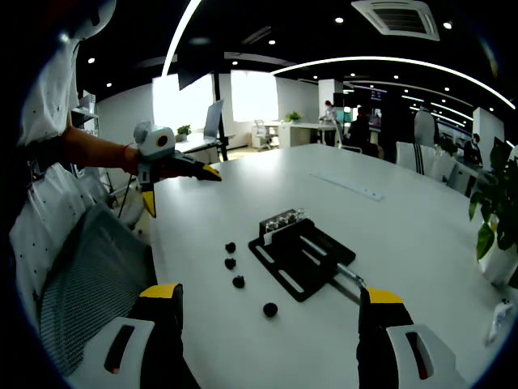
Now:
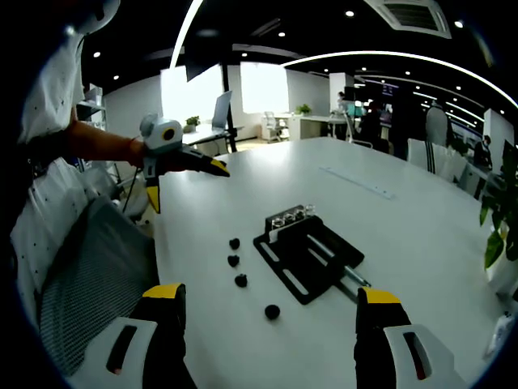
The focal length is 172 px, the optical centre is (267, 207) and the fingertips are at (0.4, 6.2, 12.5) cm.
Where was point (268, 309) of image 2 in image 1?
[266, 307]
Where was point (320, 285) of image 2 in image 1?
[315, 283]
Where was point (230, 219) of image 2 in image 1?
[224, 223]
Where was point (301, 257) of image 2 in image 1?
[295, 257]
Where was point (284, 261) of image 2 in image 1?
[279, 262]
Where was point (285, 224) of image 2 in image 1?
[278, 227]
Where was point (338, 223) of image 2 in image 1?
[328, 225]
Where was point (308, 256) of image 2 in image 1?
[302, 256]
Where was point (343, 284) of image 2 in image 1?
[337, 281]
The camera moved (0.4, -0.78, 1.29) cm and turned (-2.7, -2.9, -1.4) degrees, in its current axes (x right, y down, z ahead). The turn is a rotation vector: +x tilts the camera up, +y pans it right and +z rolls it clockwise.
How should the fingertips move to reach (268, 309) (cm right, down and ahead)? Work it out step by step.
Match in image 1: (266, 307)
Lens distortion: too large to triangulate
Depth by eye ≈ 18.4 cm
Right of the camera ≈ 0.1 cm
Down from the camera ≈ 12.4 cm
Offset = (right, down, depth) − fingertips = (0.1, 12.4, 18.4) − (0.4, 6.2, 12.5) = (-0.3, 6.2, 5.9) cm
If I closed now, would that point be between the fingertips? no
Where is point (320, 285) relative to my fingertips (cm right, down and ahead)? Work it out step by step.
Match in image 1: (315, 283)
Lens distortion: too large to triangulate
Depth by eye ≈ 21.0 cm
Right of the camera ≈ 7.3 cm
Down from the camera ≈ 10.6 cm
Offset = (right, down, depth) − fingertips = (7.3, 10.6, 21.0) − (0.4, 6.2, 12.5) = (6.9, 4.4, 8.5) cm
If I closed now, would that point be between the fingertips? no
